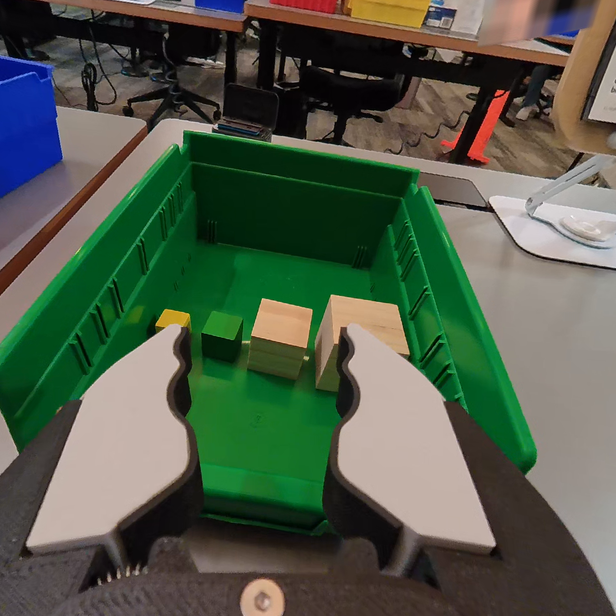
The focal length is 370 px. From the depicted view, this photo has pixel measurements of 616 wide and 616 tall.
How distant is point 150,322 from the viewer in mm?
270

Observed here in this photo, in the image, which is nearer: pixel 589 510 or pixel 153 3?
pixel 589 510

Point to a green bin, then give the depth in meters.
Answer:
(97, 308), 0.192 meters

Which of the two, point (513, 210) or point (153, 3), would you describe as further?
point (153, 3)

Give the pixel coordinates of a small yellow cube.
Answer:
(173, 319)

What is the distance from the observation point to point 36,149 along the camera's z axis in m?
0.437

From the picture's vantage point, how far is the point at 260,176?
1.163 ft

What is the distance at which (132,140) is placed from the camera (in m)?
0.585

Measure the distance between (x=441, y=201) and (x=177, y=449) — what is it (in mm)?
590

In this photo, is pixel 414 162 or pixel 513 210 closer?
pixel 513 210

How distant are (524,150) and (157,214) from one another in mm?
4007

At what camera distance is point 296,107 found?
2173 millimetres

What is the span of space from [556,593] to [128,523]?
0.222 feet

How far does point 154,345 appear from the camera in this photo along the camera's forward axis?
0.350 ft

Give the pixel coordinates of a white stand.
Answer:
(584, 238)

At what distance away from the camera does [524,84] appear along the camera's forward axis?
4.673 m

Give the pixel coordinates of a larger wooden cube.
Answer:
[366,323]

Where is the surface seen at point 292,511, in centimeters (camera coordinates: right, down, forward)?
(-0.8, 9.6, 16.1)

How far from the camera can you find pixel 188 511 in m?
0.067

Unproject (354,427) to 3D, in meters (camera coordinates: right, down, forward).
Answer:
(0.010, 0.027, 0.081)

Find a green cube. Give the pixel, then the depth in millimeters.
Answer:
(222, 335), 258 millimeters

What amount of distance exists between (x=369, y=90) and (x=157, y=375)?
2.202 metres
